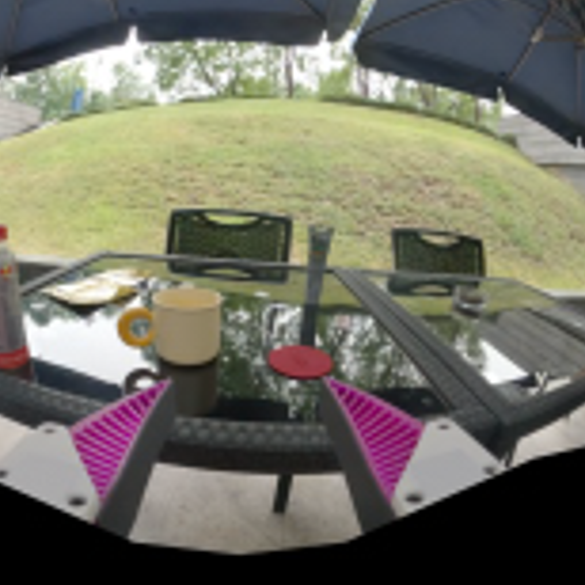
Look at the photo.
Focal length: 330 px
Estimate how far from the lens the surface at x=309, y=453 is. Report lengths in metres. Answer in JSON.
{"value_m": 0.3}
Compare the handle with the surface at x=256, y=62: which one is closer to the camera? Answer in JSON.
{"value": "handle"}
which of the grassy slope at x=271, y=165 and the surface at x=320, y=9 does the camera see from farther away
Answer in JSON.
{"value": "grassy slope at x=271, y=165"}
Please give distance of the surface at x=396, y=317 from the surface at x=245, y=74. Report lengths in metres. Answer in JSON.
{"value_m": 5.2}
